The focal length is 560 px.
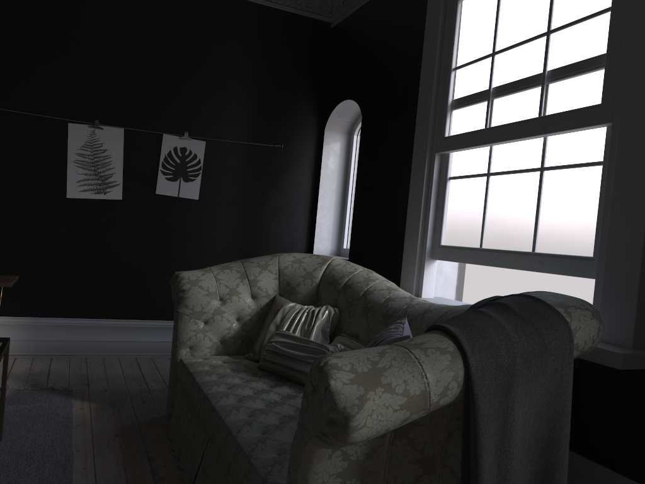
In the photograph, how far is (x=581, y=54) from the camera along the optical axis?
2.76 metres

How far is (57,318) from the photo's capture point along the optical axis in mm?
4991

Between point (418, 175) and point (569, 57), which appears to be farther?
point (418, 175)

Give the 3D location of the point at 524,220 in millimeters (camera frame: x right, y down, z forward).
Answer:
(1122, -183, 3103)

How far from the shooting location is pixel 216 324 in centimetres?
365

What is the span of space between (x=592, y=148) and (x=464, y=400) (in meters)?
1.82

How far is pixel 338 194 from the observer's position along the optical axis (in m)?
5.94

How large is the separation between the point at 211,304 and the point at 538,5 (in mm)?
2616

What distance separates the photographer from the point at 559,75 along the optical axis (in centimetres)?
288

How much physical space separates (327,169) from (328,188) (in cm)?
19

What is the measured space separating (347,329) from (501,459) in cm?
195

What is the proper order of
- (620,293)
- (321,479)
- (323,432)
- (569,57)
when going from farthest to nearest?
(569,57) → (620,293) → (321,479) → (323,432)

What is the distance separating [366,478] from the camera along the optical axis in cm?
160

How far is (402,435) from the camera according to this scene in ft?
5.31

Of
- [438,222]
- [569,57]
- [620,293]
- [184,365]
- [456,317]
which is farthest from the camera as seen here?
[438,222]

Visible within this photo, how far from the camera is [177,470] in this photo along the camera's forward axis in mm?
2863

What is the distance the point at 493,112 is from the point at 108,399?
3170 millimetres

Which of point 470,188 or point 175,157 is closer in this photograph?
point 470,188

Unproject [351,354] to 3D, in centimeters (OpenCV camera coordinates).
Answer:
(8, 27, 149)

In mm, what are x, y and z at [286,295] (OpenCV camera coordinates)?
(-246, 290, 3795)

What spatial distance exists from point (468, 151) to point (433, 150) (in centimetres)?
29

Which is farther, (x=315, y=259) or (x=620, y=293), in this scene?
(x=315, y=259)

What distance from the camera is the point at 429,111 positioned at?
3837mm
